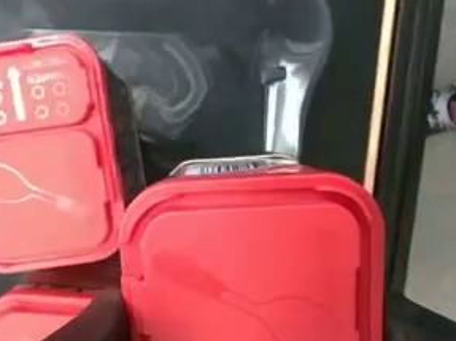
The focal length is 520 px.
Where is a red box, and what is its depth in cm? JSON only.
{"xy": [23, 89], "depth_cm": 14.8}
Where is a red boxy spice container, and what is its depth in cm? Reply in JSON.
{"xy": [251, 245], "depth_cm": 9.3}
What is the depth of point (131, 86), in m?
0.226
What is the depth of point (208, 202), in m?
0.093
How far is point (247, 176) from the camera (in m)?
0.093
